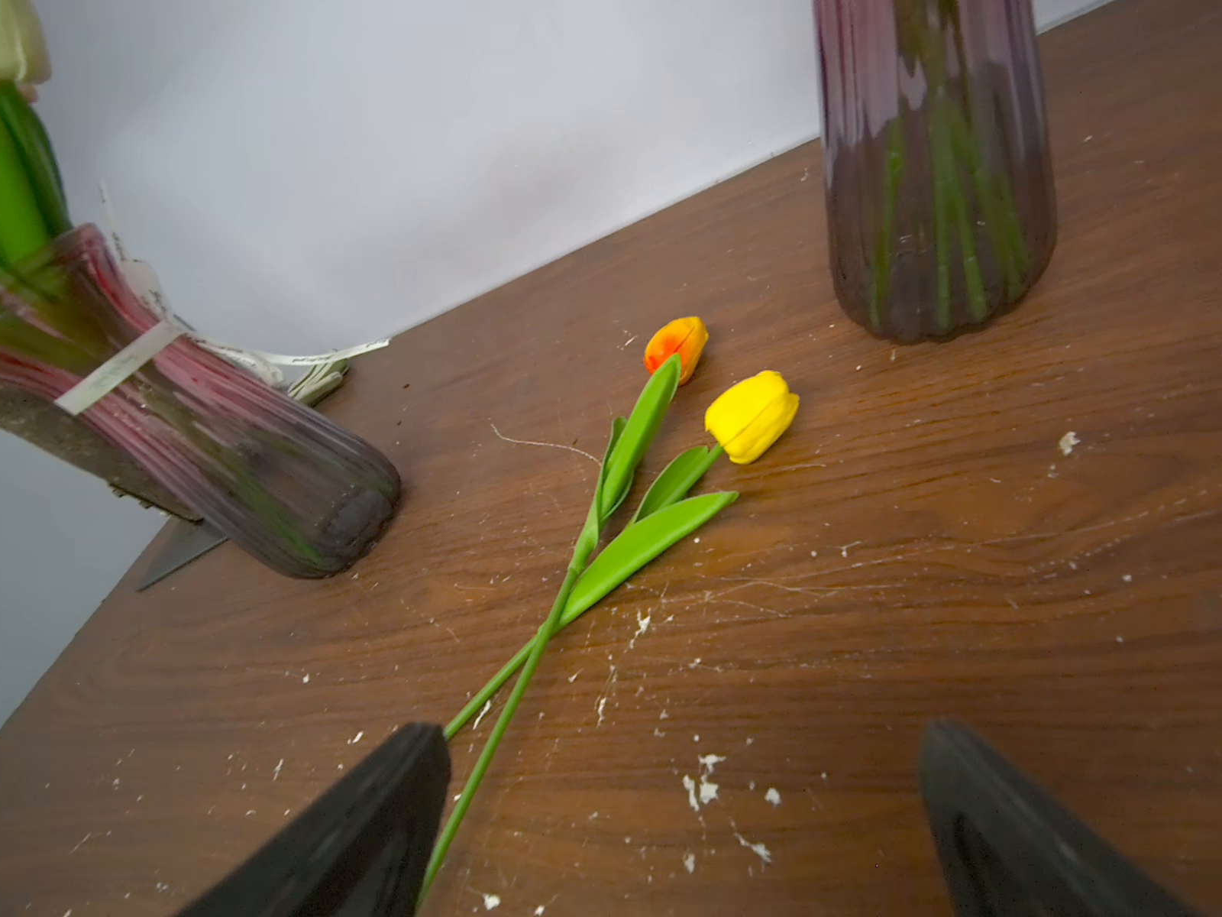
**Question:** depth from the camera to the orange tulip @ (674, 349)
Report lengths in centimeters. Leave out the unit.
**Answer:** 32

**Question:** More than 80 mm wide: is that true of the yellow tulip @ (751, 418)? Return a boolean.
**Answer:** False

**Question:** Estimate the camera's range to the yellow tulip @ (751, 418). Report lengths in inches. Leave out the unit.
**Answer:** 10

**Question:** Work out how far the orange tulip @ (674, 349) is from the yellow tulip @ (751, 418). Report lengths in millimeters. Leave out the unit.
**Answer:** 95

